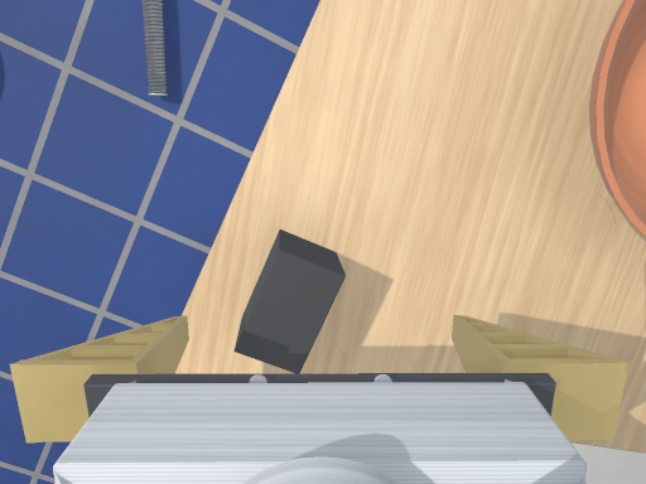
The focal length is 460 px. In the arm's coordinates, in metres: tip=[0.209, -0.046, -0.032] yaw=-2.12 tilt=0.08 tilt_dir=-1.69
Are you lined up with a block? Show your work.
Block: at (289, 303)
Where the gripper would land: (318, 316)
Gap right in the picture: about -0.012 m
Gap up in the picture: about 0.007 m
Picture right, in the arm's axes = (cos(yaw), sin(yaw)) = (cos(-2.12), sin(-2.12)) = (-0.522, -0.853)
Picture up, in the arm's axes = (-sin(yaw), cos(yaw)) = (0.853, -0.522)
Move = gap right * picture right + gap up * picture up = -0.012 * (-0.522, -0.853) + 0.007 * (0.853, -0.522) = (0.012, 0.007) m
Target = tip + move = (0.209, -0.046) + (0.012, 0.007) = (0.221, -0.039) m
Distance to move = sqrt(0.012^2 + 0.007^2) = 0.014 m
Lined up (within 0.02 m)? 0.014 < 0.02, so yes
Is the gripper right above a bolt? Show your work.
Bolt: at (154, 47)
Where the gripper would land: (318, 316)
Gap right in the picture: about -0.065 m
Gap up in the picture: about 0.108 m
Picture right, in the arm's axes = (cos(yaw), sin(yaw)) = (cos(-2.12), sin(-2.12)) = (-0.522, -0.853)
Picture up, in the arm's axes = (-sin(yaw), cos(yaw)) = (0.853, -0.522)
Move = gap right * picture right + gap up * picture up = -0.065 * (-0.522, -0.853) + 0.108 * (0.853, -0.522) = (0.126, -0.001) m
Target = tip + move = (0.209, -0.046) + (0.126, -0.001) = (0.335, -0.047) m
Distance to move = sqrt(0.126^2 + (-0.001)^2) = 0.126 m
Lined up (within 0.02 m)? 0.126 >= 0.02, so no
